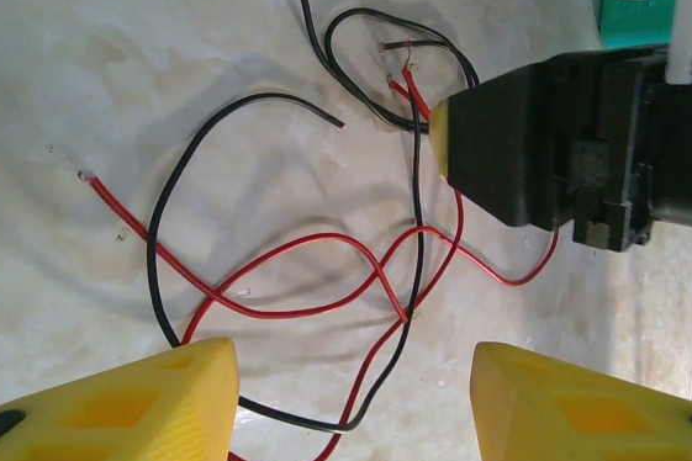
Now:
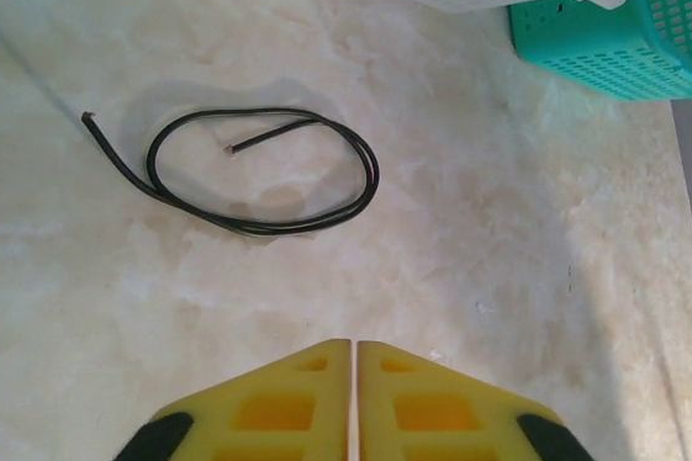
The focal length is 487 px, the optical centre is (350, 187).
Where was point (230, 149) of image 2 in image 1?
[382, 45]
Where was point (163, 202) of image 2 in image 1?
[329, 73]
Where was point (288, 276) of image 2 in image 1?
[399, 163]
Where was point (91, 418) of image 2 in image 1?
[256, 221]
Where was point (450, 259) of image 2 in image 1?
hidden
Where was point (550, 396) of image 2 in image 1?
[560, 335]
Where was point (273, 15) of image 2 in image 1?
out of view
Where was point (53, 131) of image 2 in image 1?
out of view
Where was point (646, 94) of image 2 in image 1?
out of view
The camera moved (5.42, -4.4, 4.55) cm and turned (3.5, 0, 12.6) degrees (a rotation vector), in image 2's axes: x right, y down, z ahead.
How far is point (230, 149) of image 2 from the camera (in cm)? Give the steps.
In image 1: (382, 45)
Lens distortion: small
Corrected for the turn = (382, 45) rotated by (-3.5, 0, -12.6) degrees = (353, 73)
Parallax in x = 353 − 230 = 123 px
Pixels from centre = 353 − 350 = 3 px
Depth = (focal length × move right − pixels from centre × move ahead) / parallax = (487 × 5.42 − 3 × 4.55) / 123 = (2639.54 − 13.65) / 123 = 2625.89 / 123 = 21.3 cm
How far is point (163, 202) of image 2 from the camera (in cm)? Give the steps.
In image 1: (329, 73)
Lens distortion: small
Corrected for the turn = (329, 73) rotated by (-3.5, 0, -12.6) degrees = (308, 111)
Parallax in x = 308 − 163 = 145 px
Pixels from centre = 308 − 350 = -42 px
Depth = (focal length × move right − pixels from centre × move ahead) / parallax = (487 × 5.42 − (-42) × 4.55) / 145 = (2639.54 − (-191.1)) / 145 = 2830.64 / 145 = 19.5 cm
